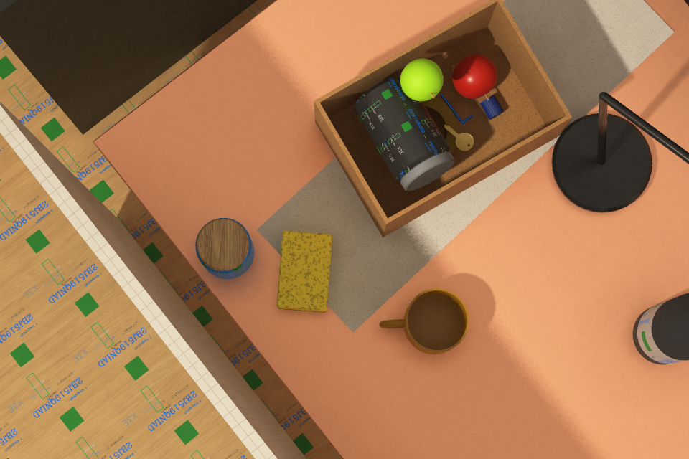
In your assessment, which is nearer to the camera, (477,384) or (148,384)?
(477,384)

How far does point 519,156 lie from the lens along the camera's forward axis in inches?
103.25

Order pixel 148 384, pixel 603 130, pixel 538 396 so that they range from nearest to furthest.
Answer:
pixel 603 130 → pixel 538 396 → pixel 148 384

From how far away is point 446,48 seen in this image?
2648 mm

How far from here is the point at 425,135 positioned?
8.251 feet

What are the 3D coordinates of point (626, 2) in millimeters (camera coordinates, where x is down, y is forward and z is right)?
(-341, 2687, 422)

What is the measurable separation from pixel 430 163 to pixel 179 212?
39.8 centimetres

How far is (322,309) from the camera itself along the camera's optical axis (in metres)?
2.594

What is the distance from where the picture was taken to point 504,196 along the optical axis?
265.6 cm

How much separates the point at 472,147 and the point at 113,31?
0.687 m

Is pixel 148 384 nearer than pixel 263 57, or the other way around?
pixel 263 57

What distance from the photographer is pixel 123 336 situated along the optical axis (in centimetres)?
340.3

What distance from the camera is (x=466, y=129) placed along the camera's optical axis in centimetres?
266.1

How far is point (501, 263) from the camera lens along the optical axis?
264.4 centimetres

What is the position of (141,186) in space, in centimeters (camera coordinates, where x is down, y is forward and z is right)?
(-6.4, 265.4, -30.0)

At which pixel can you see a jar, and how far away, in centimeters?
[404, 134], 251.3 centimeters

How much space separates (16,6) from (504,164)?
0.735 metres

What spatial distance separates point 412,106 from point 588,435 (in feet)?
1.801
